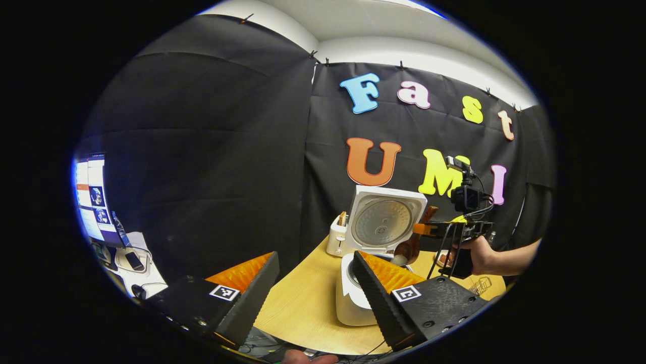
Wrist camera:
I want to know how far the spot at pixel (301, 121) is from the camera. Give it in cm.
85.0 centimeters

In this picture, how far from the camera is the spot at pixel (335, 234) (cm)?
62.2 centimeters

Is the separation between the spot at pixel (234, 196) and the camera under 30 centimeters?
no

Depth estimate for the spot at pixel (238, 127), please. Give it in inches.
22.6 inches

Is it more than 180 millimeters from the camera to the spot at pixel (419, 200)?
yes

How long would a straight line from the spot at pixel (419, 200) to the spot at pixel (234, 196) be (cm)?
68.7 centimeters

